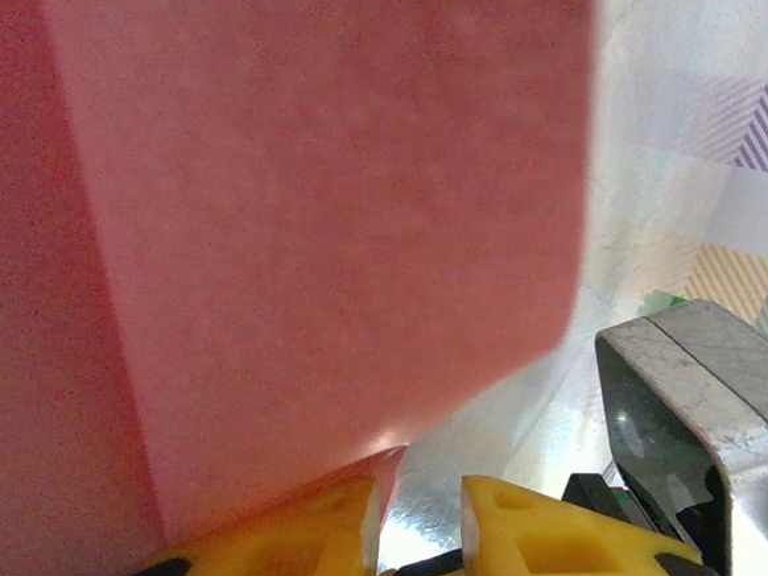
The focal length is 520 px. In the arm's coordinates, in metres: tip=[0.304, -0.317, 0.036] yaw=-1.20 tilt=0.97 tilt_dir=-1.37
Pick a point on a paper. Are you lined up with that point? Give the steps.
Paper: pixel (331, 227)
Going straight down, the gripper lands at: (351, 463)
Offset right in the picture ≈ 0.000 m
Offset up in the picture ≈ 0.050 m
Picture right, in the arm's axes = (cos(yaw), sin(yaw)) = (cos(-1.20), sin(-1.20)) = (0.362, -0.932)
Picture up, in the arm's axes = (-sin(yaw), cos(yaw)) = (0.932, 0.362)
Move = offset right · picture right + offset up · picture up = 0.000 · (0.362, -0.932) + 0.050 · (0.932, 0.362) = (0.047, 0.018) m
Goal = tip + move = (0.304, -0.317) + (0.047, 0.018) = (0.351, -0.299) m
Distance to move = √(0.047² + 0.018²) = 0.050 m
Lined up (within 0.02 m)? 0.050 ≥ 0.02, so no
